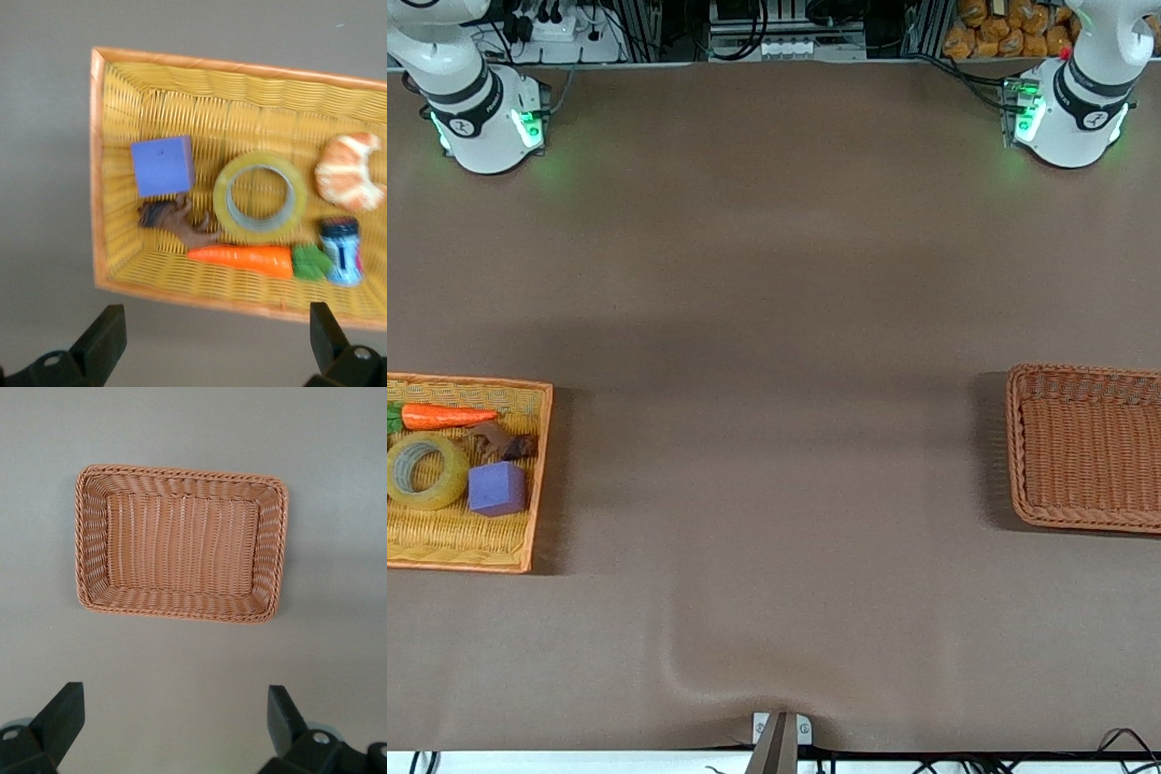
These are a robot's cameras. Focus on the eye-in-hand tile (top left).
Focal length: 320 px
| the tray near <261, 71> vertical misalignment, end effector frame | Up: 16.6cm |
| end effector lateral offset to the tray near <261, 71> | Right: 3.5cm |
| TCP approach offset of the tray near <261, 71> | 17.9cm |
